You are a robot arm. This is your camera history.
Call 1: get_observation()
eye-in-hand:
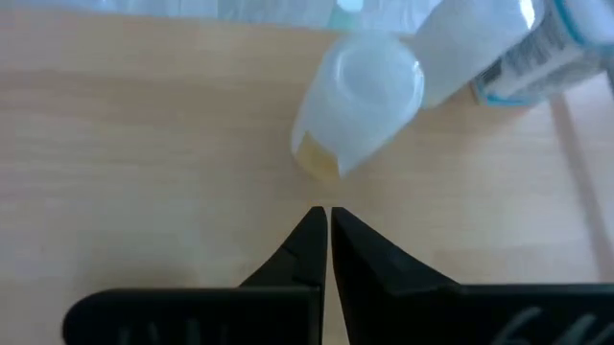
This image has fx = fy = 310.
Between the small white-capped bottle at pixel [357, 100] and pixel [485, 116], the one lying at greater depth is pixel [485, 116].
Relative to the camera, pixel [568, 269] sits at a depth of 15.1cm.
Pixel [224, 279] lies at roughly 12.3cm from the camera.
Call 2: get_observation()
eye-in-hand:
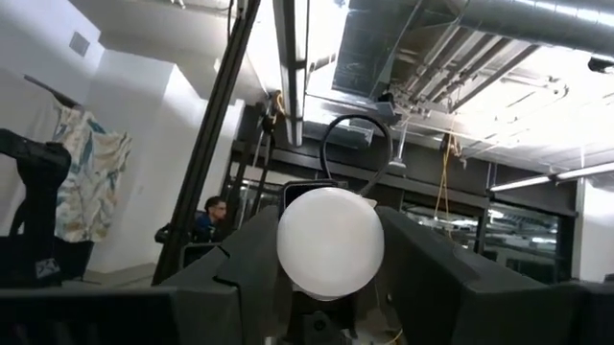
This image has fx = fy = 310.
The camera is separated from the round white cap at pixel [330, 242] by 10.1cm.
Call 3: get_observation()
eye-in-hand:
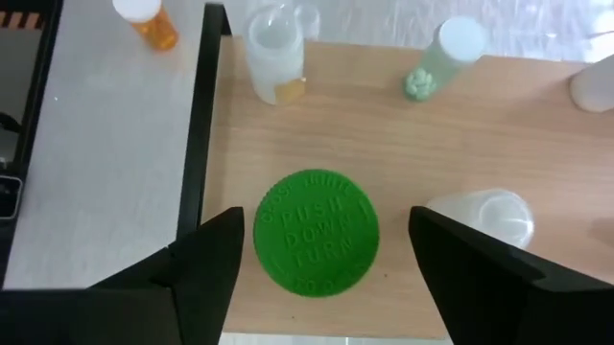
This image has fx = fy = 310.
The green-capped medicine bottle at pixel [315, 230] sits 10.3cm from the camera.
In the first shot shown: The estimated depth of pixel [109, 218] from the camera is 12.1cm.
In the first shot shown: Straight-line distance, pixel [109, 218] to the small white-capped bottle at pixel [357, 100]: 10.5cm.
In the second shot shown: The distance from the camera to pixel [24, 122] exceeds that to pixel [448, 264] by 316.4cm.
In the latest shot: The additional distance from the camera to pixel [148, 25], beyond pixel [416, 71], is 11.6cm.
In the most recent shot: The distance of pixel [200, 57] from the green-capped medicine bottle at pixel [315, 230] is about 13.3cm.
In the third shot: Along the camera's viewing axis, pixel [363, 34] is 38.3cm out.
